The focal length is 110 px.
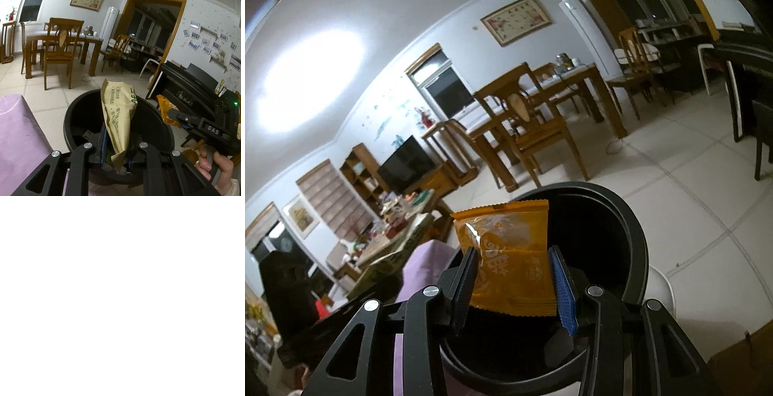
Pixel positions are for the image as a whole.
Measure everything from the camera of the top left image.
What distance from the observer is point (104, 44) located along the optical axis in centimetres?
300.4

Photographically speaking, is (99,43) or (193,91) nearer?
(193,91)

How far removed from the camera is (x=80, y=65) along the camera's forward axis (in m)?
2.28

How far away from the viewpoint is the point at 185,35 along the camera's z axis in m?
1.49

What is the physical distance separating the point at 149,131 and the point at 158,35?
492.7 cm

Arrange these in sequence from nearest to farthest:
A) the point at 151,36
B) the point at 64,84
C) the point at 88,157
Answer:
the point at 88,157 → the point at 64,84 → the point at 151,36

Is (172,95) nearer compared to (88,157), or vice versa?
(88,157)

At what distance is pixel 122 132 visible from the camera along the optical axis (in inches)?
3.31

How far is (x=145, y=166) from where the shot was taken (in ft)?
0.21

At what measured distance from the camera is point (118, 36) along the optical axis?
249.0cm

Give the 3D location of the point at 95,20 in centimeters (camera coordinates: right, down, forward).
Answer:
(-76.3, -244.9, 263.5)

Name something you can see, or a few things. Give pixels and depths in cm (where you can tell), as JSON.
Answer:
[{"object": "black trash bin", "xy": [77, 108], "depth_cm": 23.6}, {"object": "orange packet", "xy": [163, 104], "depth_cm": 19.4}, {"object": "crumpled beige wrapper", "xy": [118, 115], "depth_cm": 9.5}, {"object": "purple cloth", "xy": [8, 131]}, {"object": "pale tiled floor", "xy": [49, 98], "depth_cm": 114.0}, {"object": "wooden dining table", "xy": [92, 57], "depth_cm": 183.8}]

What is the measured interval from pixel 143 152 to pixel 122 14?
3.86 meters

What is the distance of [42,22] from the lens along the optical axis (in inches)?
68.44

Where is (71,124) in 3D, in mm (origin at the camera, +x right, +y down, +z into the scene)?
(-99, 54, 198)

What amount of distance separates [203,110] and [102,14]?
363.0cm

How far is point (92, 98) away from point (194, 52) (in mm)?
1995

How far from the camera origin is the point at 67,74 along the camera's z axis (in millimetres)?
1770
